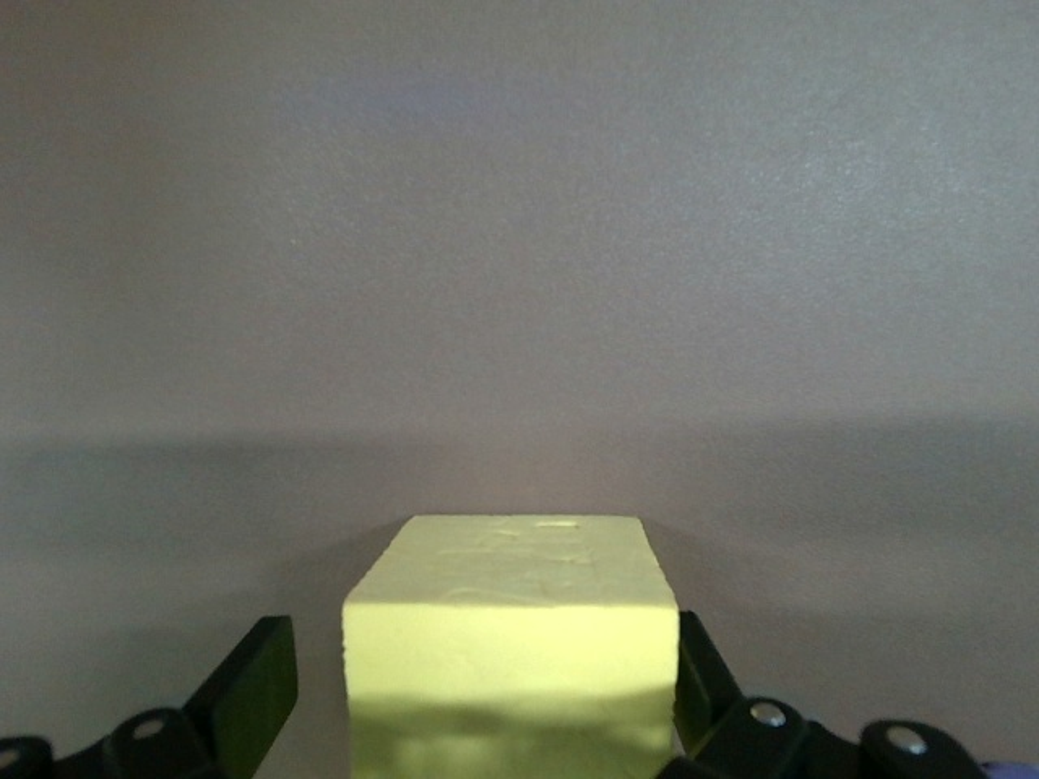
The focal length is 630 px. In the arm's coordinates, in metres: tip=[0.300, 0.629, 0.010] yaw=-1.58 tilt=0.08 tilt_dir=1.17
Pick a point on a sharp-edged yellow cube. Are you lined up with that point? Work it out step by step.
Sharp-edged yellow cube: at (513, 640)
Spot straight below the gripper: (481, 620)
Offset right in the image ≈ 0.012 m
Offset up in the image ≈ 0.018 m (measured parallel to the ground, though from here the point appears below the landing spot)
Image right, in the arm's axes = (cos(yaw), sin(yaw)) = (cos(-1.58), sin(-1.58)) = (-0.009, -1.000)
Image up, in the arm's axes = (-sin(yaw), cos(yaw)) = (1.000, -0.009)
Move = offset right * image right + offset up * image up = 0.012 * (-0.009, -1.000) + 0.018 * (1.000, -0.009) = (0.018, -0.012) m
New position = tip + move = (0.300, 0.629) + (0.018, -0.012) = (0.318, 0.617) m
Distance to move = sqrt(0.018^2 + (-0.012)^2) = 0.022 m
Lined up (within 0.02 m)? 0.022 >= 0.02, so no
